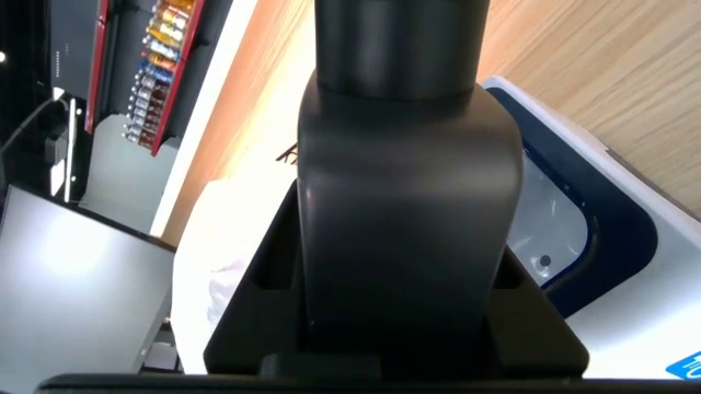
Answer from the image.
Q: How far is pixel [490, 277] from where the picture was taken?
A: 0.064 m
Q: How far is pixel [550, 78] from where the picture was taken?
A: 0.211 m
Q: How far is pixel [81, 74] from where the picture was taken?
A: 2.379 m
Q: How far is pixel [225, 245] from where the picture was taken?
A: 0.440 m
Q: How far is pixel [294, 64] from where the picture was taken?
A: 0.477 m
Q: How far is pixel [30, 312] from where the picture was taken?
A: 0.637 m
